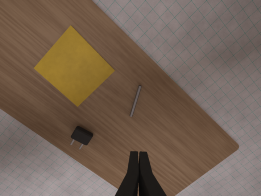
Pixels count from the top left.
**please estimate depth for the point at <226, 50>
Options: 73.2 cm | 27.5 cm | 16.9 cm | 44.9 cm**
27.5 cm

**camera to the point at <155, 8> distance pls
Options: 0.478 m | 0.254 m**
0.254 m

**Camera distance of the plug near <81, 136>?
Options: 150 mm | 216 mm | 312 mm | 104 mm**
312 mm

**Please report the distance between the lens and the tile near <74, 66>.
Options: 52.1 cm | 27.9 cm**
27.9 cm

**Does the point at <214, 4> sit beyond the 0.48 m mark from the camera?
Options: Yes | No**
No

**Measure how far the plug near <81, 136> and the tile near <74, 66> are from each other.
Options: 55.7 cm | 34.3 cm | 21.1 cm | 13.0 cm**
13.0 cm

